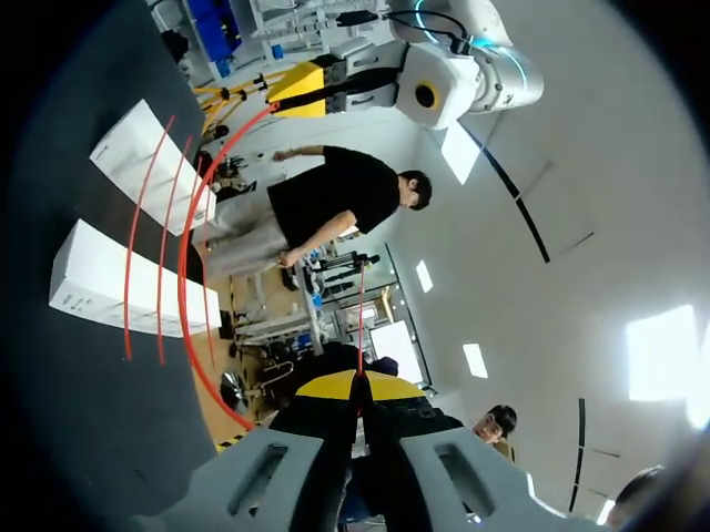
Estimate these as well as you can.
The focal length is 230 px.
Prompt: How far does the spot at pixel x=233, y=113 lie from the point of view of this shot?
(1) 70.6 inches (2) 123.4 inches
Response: 1

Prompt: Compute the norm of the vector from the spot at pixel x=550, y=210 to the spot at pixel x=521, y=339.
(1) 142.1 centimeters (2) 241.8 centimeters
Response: 1

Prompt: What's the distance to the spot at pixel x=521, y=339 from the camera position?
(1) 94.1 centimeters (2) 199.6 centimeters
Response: 2

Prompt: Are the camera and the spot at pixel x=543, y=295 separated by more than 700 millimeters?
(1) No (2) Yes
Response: 2

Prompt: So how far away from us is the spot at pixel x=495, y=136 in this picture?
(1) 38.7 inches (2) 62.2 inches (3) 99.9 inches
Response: 2

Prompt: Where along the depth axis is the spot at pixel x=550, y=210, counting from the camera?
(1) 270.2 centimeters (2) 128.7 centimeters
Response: 2

